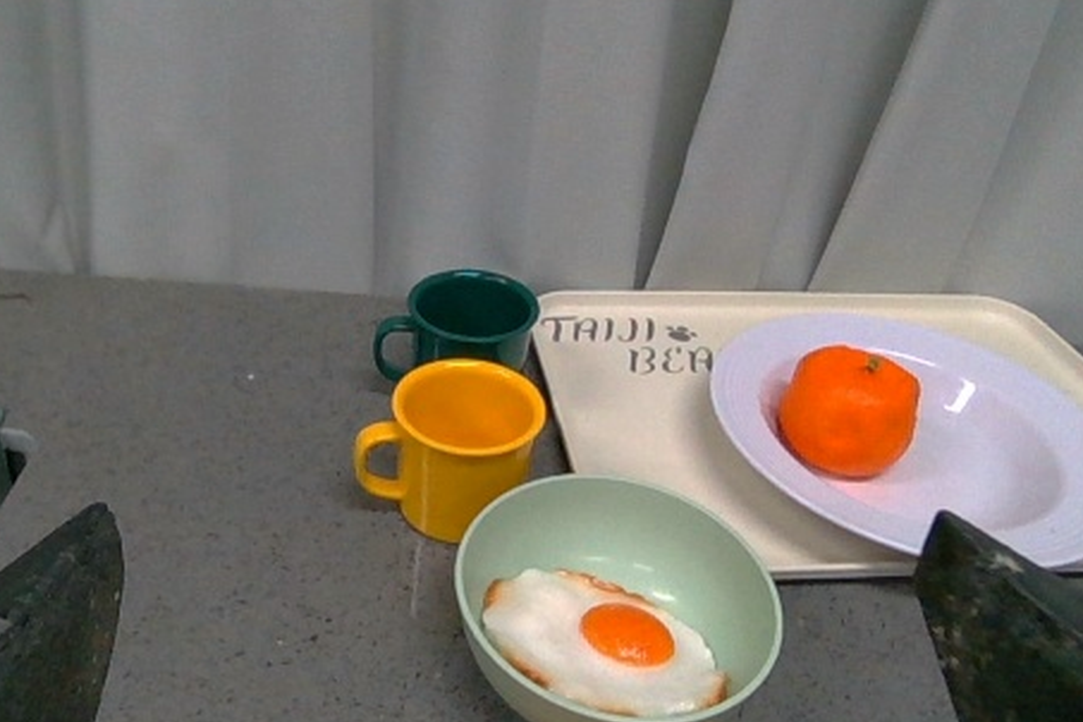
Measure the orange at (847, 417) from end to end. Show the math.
Actual size ≈ 7.2 cm
Opposite edges: (829, 473), (869, 353)
Size in pixels = sqrt((869 - 829)^2 + (473 - 353)^2) = 126 px
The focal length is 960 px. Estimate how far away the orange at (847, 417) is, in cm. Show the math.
Distance = focal length * actual size / size in pixels = 960 * 7.2 / 126 = 54.9 cm
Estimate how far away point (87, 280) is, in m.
0.706
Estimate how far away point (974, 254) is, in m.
0.677
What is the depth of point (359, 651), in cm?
43.3
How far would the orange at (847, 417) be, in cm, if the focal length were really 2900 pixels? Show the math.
Distance = focal length * actual size / size in pixels = 2900 * 7.2 / 126 = 165.7 cm
